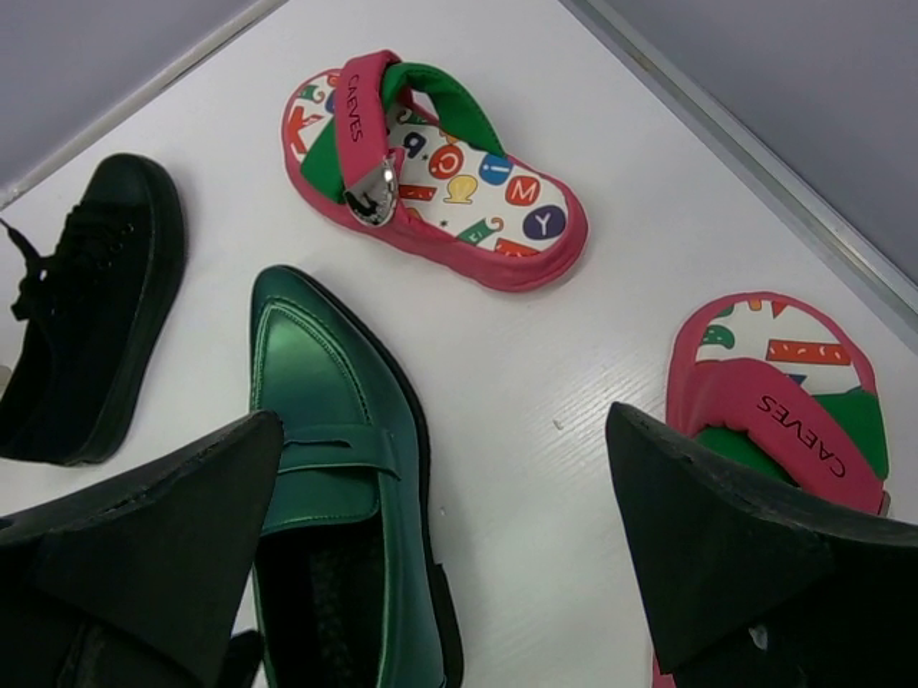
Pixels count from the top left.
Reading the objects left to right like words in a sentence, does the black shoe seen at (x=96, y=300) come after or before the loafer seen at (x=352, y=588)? before
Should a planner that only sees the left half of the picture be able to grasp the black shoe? yes
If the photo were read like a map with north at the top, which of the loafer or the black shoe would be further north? the black shoe
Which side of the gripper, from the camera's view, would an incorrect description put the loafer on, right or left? right
